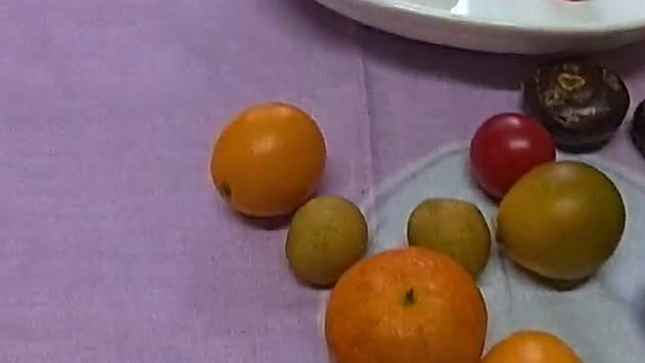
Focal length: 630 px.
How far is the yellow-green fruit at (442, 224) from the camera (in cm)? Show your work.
True size ≈ 2.6 cm
Edge pixels: (414, 210), (490, 249)
Size in the image = √((490 - 414)² + (249 - 210)²) = 85 px
Distance from the camera = focal length × true size / size in the image = 630 × 2.6 / 85 = 19.3 cm
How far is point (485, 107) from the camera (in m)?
0.253
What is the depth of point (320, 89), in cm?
25.5
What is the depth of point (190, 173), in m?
0.225
